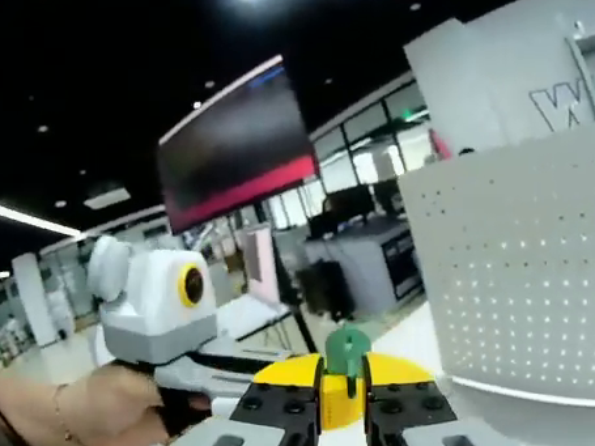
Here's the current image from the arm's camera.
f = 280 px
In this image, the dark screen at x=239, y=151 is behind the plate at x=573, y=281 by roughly 0.536 m.
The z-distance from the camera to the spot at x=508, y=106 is 1.900 m.
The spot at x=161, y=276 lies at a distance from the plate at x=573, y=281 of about 0.372 m.
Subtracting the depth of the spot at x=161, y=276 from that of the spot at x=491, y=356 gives 0.159 m.
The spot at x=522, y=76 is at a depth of 1.659 m.
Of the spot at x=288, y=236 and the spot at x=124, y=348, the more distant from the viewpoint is the spot at x=288, y=236.
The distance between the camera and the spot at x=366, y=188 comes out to 3.255 m.
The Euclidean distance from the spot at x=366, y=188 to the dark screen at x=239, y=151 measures 2.732 m.
